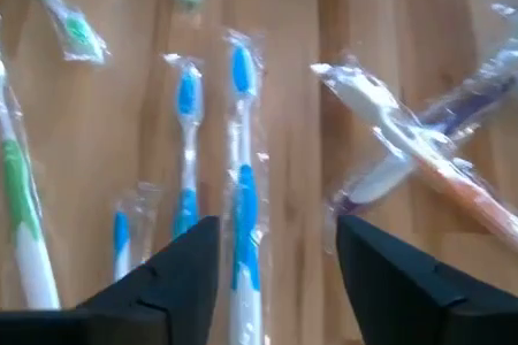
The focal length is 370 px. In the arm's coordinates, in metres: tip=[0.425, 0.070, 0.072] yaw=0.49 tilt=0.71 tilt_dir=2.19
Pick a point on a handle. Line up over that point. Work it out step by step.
Handle: pixel (245, 281)
Going straight down, the gripper lands at: (288, 255)
Gap right in the image ≈ -0.020 m
Gap up in the image ≈ -0.012 m
Image right, in the arm's axes = (cos(yaw), sin(yaw)) = (cos(0.49), sin(0.49)) = (0.882, 0.471)
Image up, in the arm's axes = (-sin(yaw), cos(yaw)) = (-0.471, 0.882)
Move = gap right × image right + gap up × image up = -0.020 × (0.882, 0.471) + (-0.012) × (-0.471, 0.882) = (-0.012, -0.020) m
Target = tip + move = (0.425, 0.070) + (-0.012, -0.020) = (0.413, 0.050) m
Length of the move = √((-0.012)² + (-0.020)²) = 0.023 m
Lined up already (within 0.02 m)? 0.023 ≥ 0.02, so no
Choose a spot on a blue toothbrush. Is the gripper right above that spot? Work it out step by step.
Blue toothbrush: pixel (189, 106)
Going straight down, the gripper lands at: (288, 255)
Gap right in the image ≈ -0.049 m
Gap up in the image ≈ 0.072 m
Image right, in the arm's axes = (cos(yaw), sin(yaw)) = (cos(0.49), sin(0.49)) = (0.882, 0.471)
Image up, in the arm's axes = (-sin(yaw), cos(yaw)) = (-0.471, 0.882)
Move = gap right × image right + gap up × image up = -0.049 × (0.882, 0.471) + 0.072 × (-0.471, 0.882) = (-0.077, 0.040) m
Target = tip + move = (0.425, 0.070) + (-0.077, 0.040) = (0.348, 0.110) m
Length of the move = √((-0.077)² + 0.040²) = 0.087 m
Lined up (within 0.02 m)? 0.087 ≥ 0.02, so no
